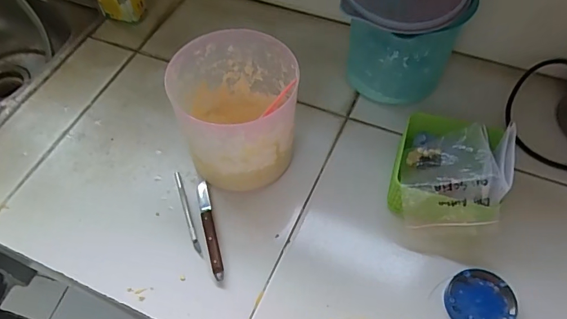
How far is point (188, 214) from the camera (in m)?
0.591
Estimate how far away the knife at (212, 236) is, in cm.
57.6
